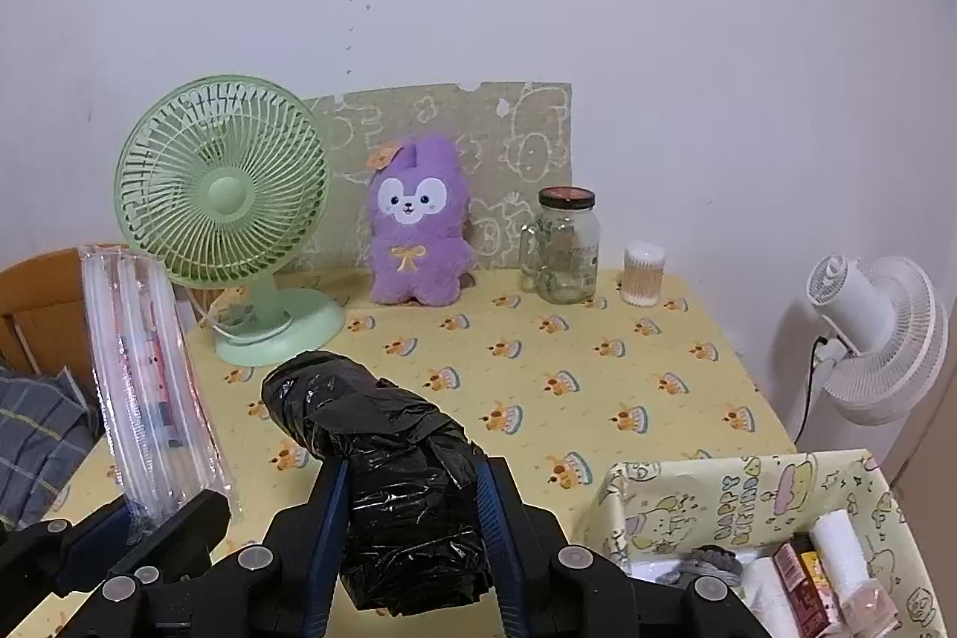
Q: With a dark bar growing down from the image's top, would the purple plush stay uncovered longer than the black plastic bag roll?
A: no
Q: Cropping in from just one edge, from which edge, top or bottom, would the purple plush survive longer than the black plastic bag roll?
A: bottom
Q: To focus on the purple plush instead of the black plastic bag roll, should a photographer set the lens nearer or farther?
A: farther
